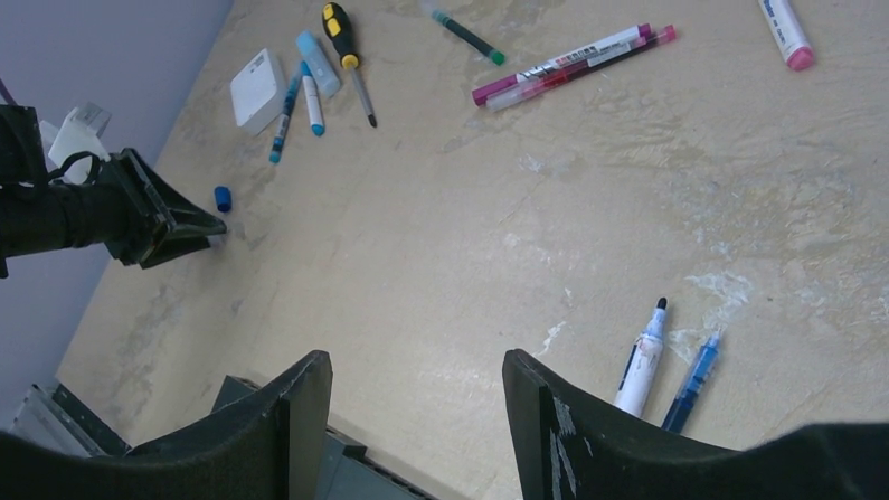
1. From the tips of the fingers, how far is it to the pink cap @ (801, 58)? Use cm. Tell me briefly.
That's about 30.0 centimeters.
